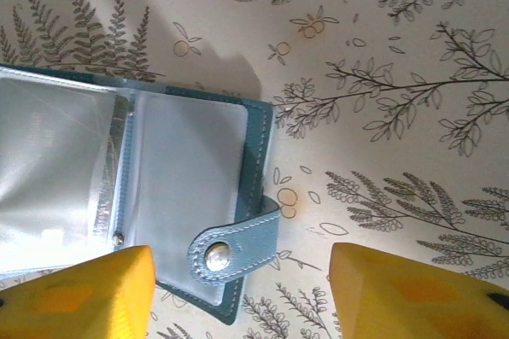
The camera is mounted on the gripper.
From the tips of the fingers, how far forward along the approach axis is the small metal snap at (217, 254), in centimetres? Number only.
2.2

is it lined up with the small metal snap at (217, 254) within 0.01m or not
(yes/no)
no

